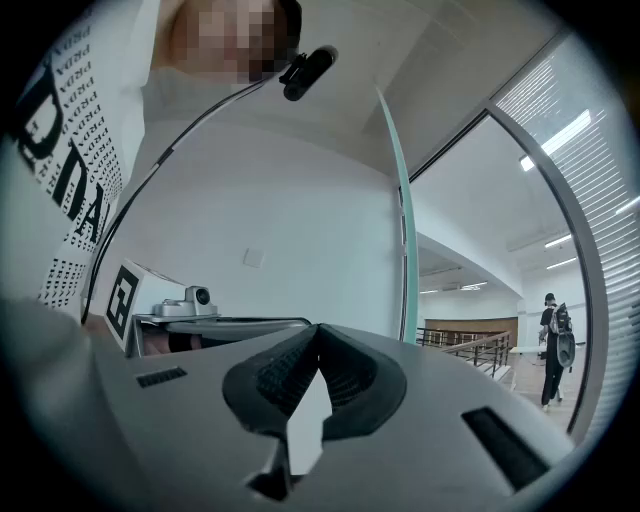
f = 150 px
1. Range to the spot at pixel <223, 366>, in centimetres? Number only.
5.1
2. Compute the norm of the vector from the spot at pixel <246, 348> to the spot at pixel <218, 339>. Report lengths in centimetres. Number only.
4.2
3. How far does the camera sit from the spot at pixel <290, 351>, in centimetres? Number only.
7.6
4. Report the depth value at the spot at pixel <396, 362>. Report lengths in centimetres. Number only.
5.7
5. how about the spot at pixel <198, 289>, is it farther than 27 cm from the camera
No.
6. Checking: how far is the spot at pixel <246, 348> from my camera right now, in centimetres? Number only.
7.0
